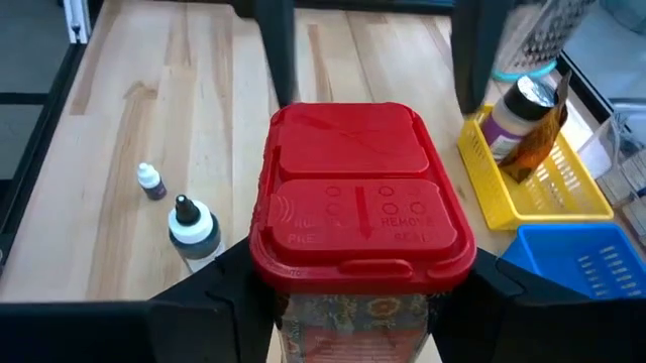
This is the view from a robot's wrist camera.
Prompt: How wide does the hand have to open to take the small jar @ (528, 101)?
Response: 1.7 in

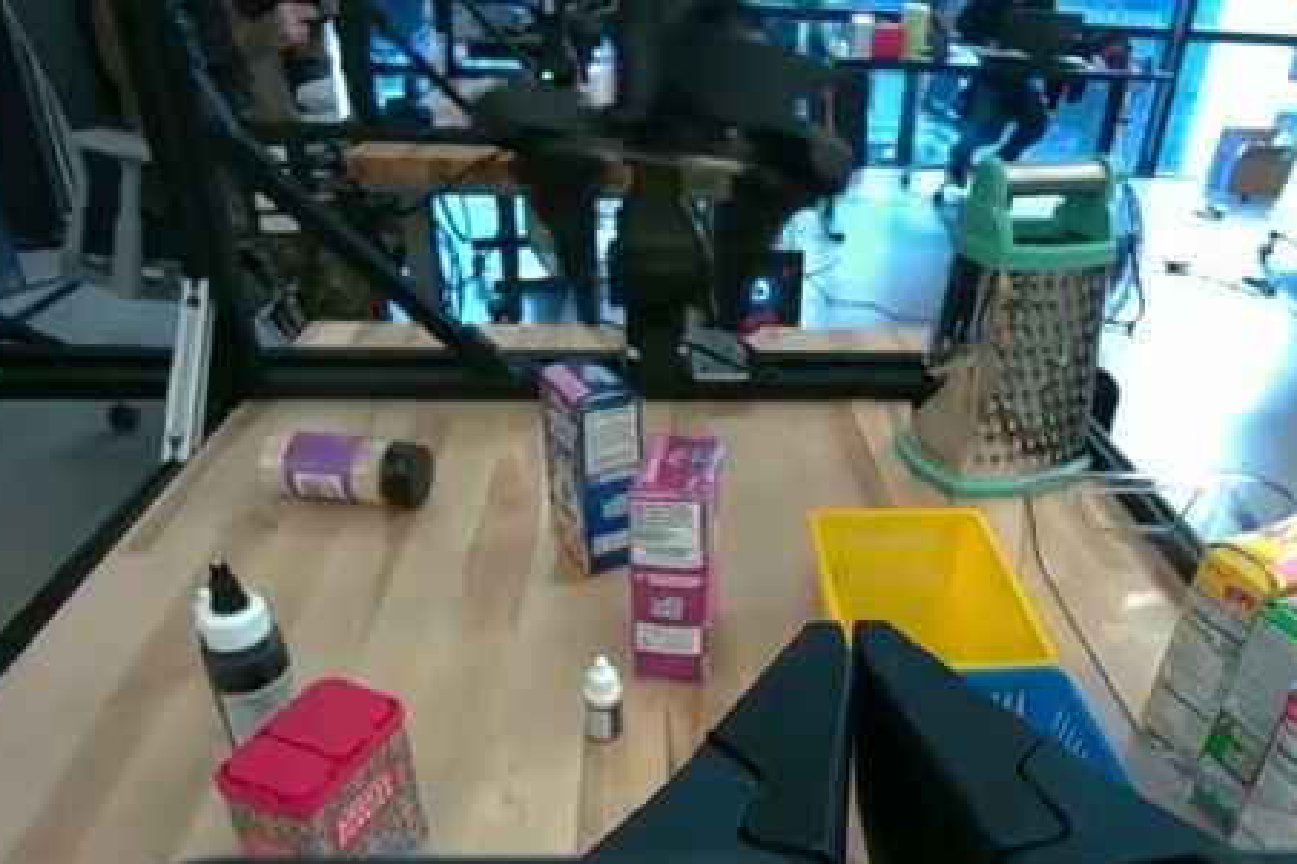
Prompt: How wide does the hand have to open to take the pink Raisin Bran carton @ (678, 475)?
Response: 1.7 in

